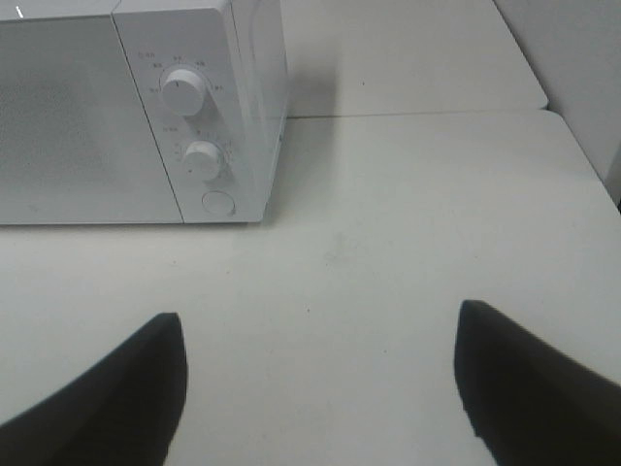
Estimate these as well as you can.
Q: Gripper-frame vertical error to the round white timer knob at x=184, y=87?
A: 25 mm up
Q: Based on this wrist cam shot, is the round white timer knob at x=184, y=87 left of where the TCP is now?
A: yes
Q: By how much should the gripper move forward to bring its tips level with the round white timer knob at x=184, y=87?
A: 336 mm
